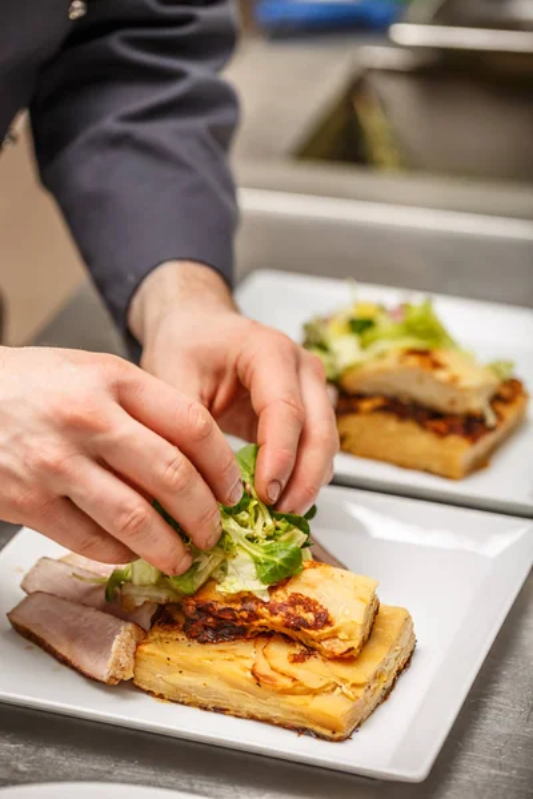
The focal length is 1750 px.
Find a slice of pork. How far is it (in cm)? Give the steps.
Pixel: (79, 635)
Edge pixels: (13, 607), (133, 661)
Apparent size = sqrt((133 - 13)^2 + (661 - 607)^2) = 132 px
Actual size: about 6.2 cm
Depth = focal length * actual size / apparent size = 1750 * 6.2 / 132 = 82.2 cm
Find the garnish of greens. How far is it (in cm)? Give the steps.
Pixel: (233, 557)
Edge pixels: (108, 599), (313, 514)
Apparent size = sqrt((313 - 108)^2 + (599 - 514)^2) = 222 px
Actual size: about 10.5 cm
Depth = focal length * actual size / apparent size = 1750 * 10.5 / 222 = 82.8 cm
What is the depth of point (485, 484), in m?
1.000
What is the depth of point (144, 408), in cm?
77.5
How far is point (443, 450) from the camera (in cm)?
102.2
